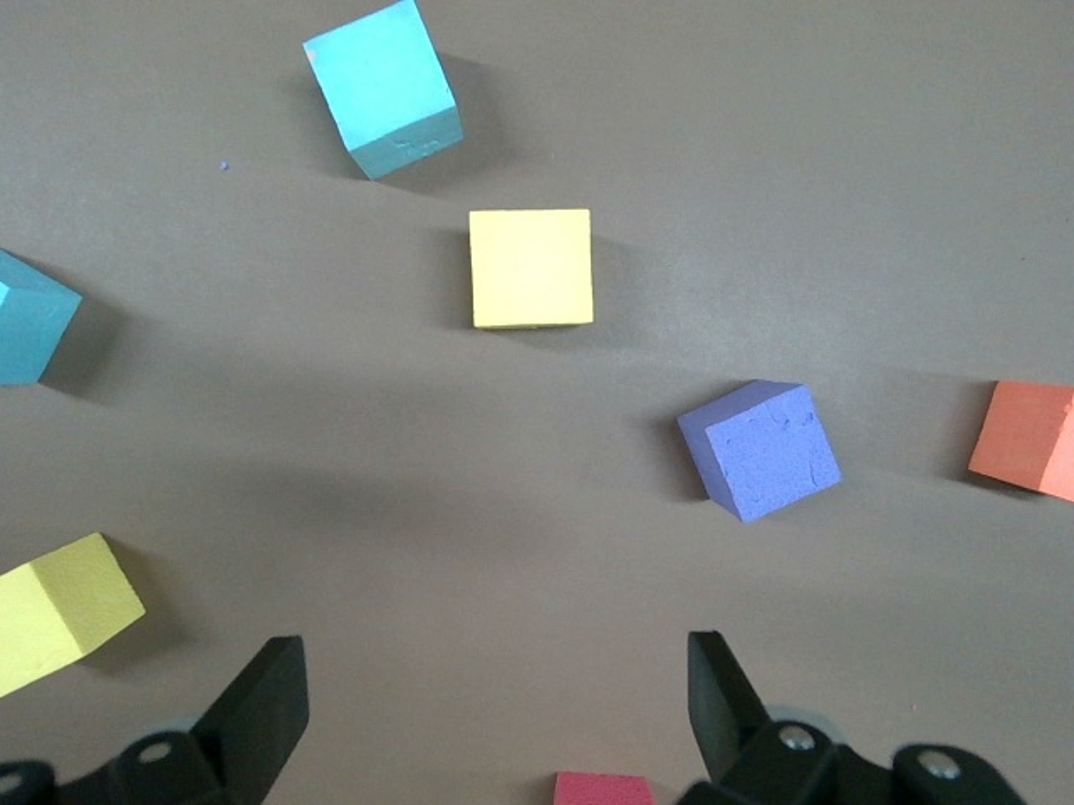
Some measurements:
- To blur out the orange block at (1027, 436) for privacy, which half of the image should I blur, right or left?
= right
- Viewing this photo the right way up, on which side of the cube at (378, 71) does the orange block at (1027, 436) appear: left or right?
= right
